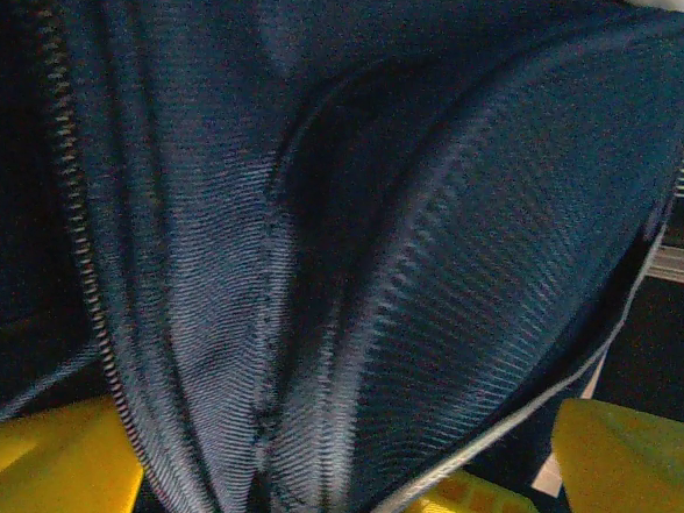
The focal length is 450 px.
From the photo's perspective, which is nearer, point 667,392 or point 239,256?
point 239,256

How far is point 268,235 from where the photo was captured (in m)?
0.075

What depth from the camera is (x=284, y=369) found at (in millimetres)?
78

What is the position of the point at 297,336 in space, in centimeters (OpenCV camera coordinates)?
(-0.8, 1.4, 7.6)

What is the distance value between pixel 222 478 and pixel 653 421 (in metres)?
0.075

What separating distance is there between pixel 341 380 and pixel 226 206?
0.107ft

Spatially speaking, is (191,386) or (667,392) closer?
(191,386)

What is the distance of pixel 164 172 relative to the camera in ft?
0.200

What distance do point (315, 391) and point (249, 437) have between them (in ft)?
0.056

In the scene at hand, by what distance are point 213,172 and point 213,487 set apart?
5.4cm

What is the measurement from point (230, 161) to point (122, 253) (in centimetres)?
2.0

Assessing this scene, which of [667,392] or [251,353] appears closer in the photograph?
[251,353]

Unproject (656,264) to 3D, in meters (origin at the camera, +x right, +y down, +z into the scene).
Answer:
(0.482, 0.013, 0.683)

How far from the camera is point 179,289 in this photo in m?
0.066

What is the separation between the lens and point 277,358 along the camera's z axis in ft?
0.258

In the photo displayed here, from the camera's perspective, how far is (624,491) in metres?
0.069

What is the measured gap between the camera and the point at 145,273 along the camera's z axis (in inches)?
2.49

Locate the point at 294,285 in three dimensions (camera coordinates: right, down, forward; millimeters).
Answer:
(-8, 5, 77)

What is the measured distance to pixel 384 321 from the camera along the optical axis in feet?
0.231

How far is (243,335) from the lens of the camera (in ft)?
0.253
